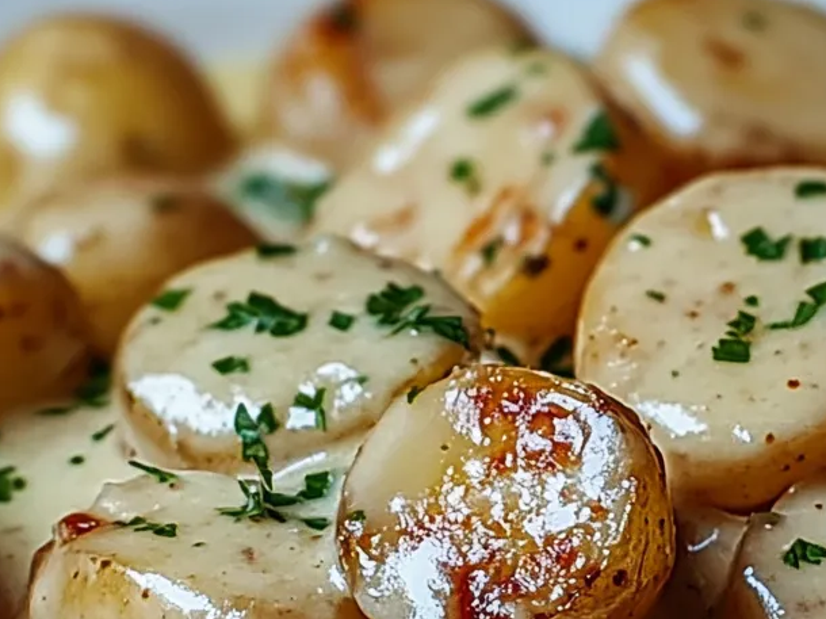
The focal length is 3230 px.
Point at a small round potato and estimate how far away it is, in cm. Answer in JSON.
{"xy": [213, 602], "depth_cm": 35.1}
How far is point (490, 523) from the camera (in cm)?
34.6
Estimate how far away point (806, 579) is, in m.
0.359
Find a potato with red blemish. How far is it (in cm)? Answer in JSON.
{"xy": [508, 527], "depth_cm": 34.5}
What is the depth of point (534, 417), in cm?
34.8
